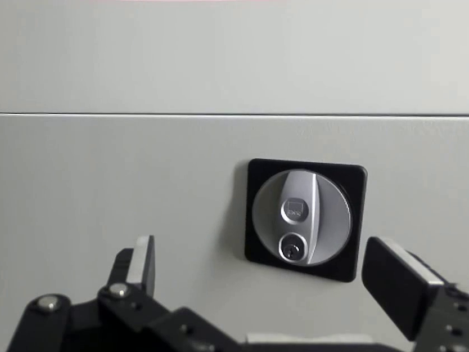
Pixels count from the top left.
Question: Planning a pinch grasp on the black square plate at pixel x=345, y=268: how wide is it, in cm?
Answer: About 8.7 cm.

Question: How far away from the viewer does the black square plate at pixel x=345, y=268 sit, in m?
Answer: Close to 0.287 m.

